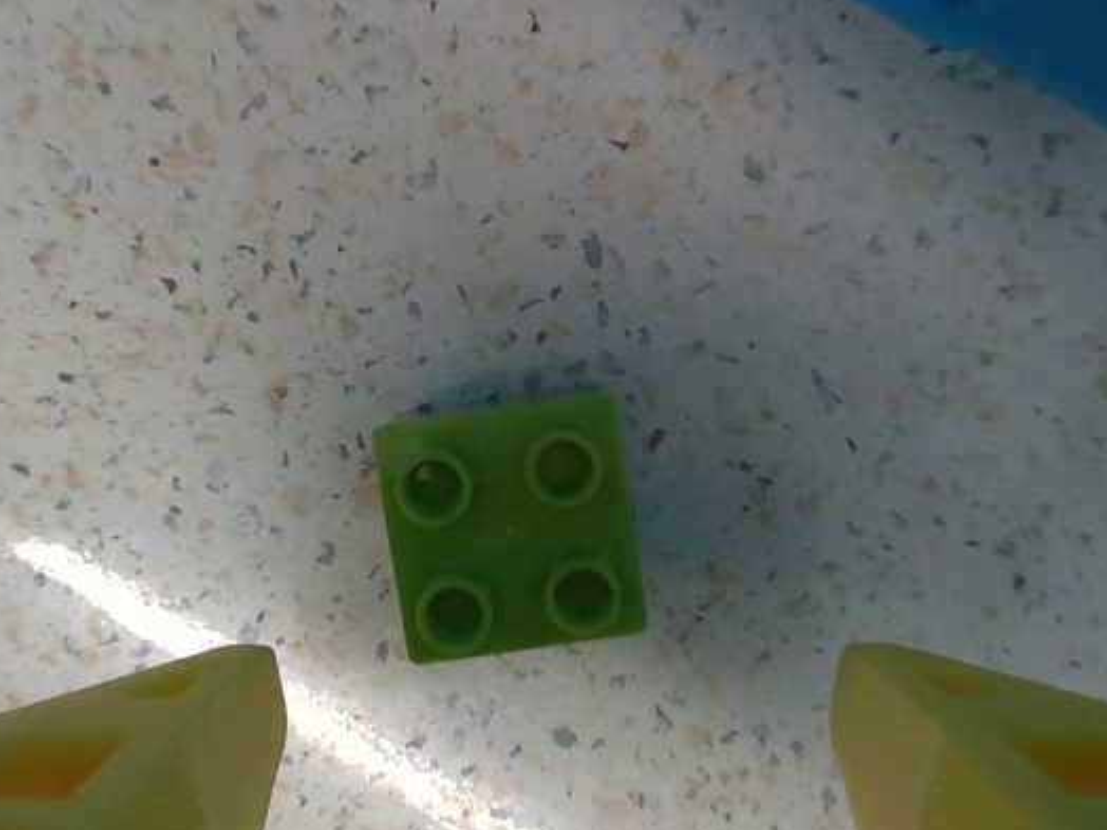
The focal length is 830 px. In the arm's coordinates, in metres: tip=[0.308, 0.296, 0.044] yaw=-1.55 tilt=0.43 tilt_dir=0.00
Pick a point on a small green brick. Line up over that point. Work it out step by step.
Small green brick: pixel (505, 501)
Where the gripper would land: (554, 647)
Error right in the image ~ -0.006 m
Error up in the image ~ 0.018 m
Image right, in the arm's axes = (cos(yaw), sin(yaw)) = (cos(-1.55), sin(-1.55)) = (0.021, -1.000)
Image up, in the arm's axes = (-sin(yaw), cos(yaw)) = (1.000, 0.021)
Move = error right * image right + error up * image up = -0.006 * (0.021, -1.000) + 0.018 * (1.000, 0.021) = (0.018, 0.006) m
New position = tip + move = (0.308, 0.296) + (0.018, 0.006) = (0.326, 0.302) m
Distance to move = sqrt(0.018**2 + 0.006**2) = 0.019 m
Already lined up (within 0.02 m)? 0.019 < 0.02, so yes
